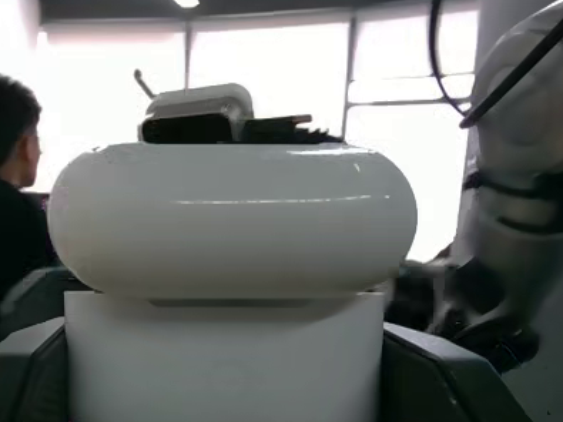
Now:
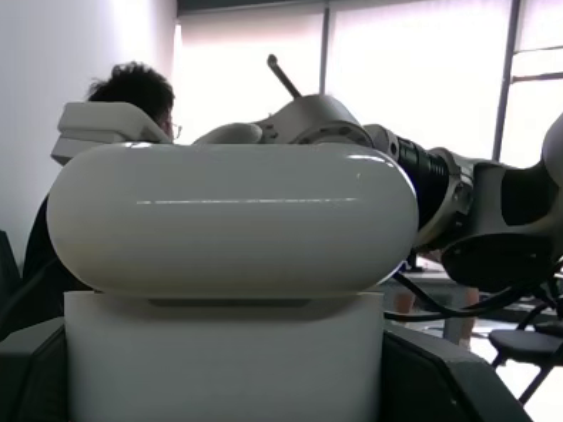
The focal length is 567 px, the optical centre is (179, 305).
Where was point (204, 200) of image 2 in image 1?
moved
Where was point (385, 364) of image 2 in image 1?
on the gripper
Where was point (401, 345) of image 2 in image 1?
on the gripper
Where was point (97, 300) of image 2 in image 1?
on the gripper
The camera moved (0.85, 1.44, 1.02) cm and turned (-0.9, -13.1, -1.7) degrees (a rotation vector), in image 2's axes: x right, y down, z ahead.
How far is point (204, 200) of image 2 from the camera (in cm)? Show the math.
Same point in image 1: it moved, so can't triangulate
Estimated depth ~ 7.7 cm
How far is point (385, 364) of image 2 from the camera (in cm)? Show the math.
Same point in image 1: it moves with the camera, so can't triangulate
Estimated depth ~ 9.0 cm
